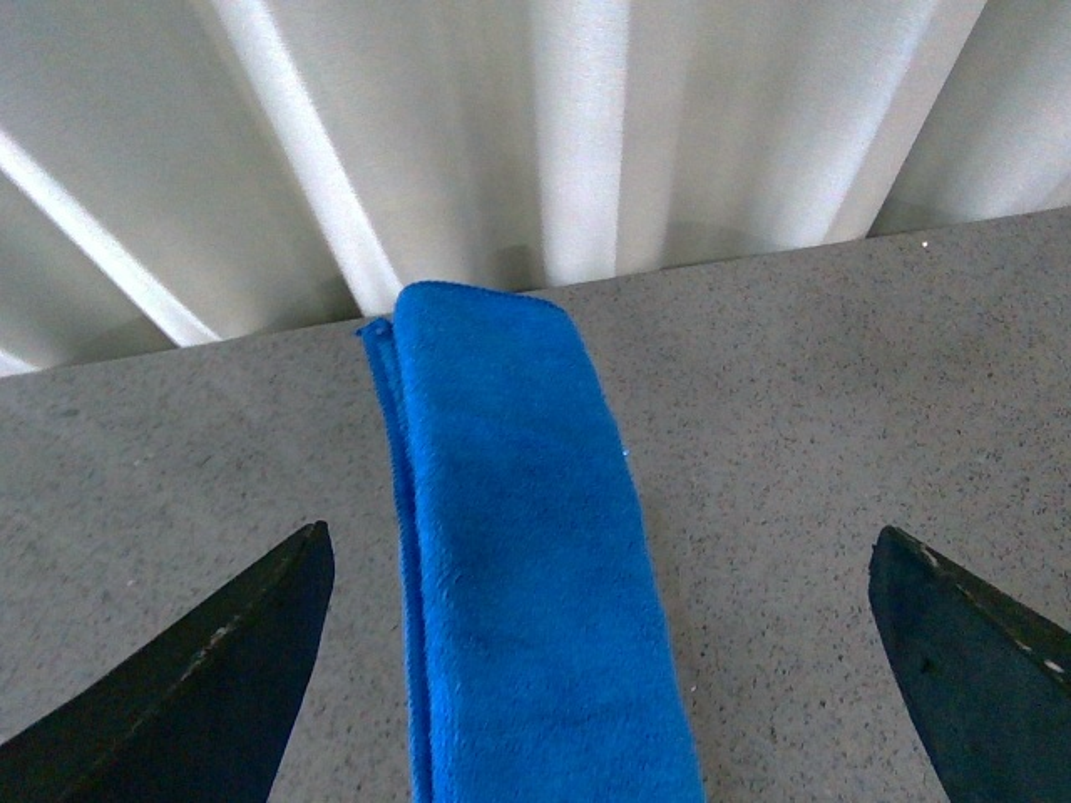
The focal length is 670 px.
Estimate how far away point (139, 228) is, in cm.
37.6
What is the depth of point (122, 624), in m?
0.381
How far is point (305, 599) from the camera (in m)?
0.090
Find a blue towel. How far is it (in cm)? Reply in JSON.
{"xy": [544, 698], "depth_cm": 21.0}
